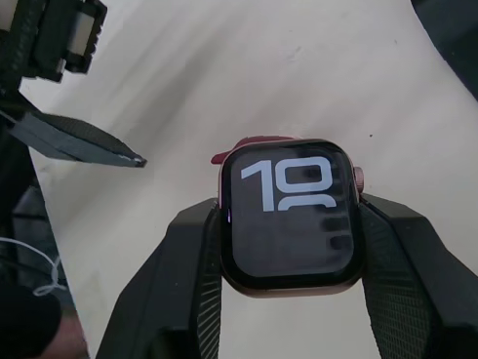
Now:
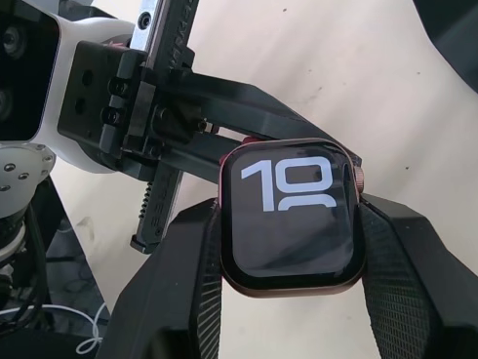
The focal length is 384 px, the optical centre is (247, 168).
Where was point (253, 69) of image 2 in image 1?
[235, 25]
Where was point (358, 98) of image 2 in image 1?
[334, 61]
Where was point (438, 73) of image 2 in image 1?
[415, 43]
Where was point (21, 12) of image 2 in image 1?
out of view
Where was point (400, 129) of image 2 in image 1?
[369, 94]
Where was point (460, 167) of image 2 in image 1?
[421, 135]
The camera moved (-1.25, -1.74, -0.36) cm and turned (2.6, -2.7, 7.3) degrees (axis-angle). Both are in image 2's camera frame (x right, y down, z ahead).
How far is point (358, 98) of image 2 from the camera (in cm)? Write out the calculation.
In image 1: (334, 61)
Lens distortion: small
With the camera's turn undone = (334, 61) rotated by (-2.6, 2.7, -7.3) degrees = (339, 67)
Disparity in y = 67 − 98 = -31 px
Pixels from centre = 67 − 168 = -101 px
Depth = (focal length × move down − pixels from centre × move ahead) / disparity = (384 × (-1.74) − (-101) × (-0.36)) / (-31) = (-668.16 − 36.36) / (-31) = -704.52 / (-31) = 22.7 cm
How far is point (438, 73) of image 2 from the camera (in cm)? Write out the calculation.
In image 1: (415, 43)
Lens distortion: small
With the camera's turn undone = (415, 43) rotated by (-2.6, 2.7, -7.3) degrees = (418, 38)
Disparity in y = 38 − 73 = -35 px
Pixels from centre = 38 − 168 = -130 px
Depth = (focal length × move down − pixels from centre × move ahead) / disparity = (384 × (-1.74) − (-130) × (-0.36)) / (-35) = (-668.16 − 46.8) / (-35) = -714.96 / (-35) = 20.4 cm
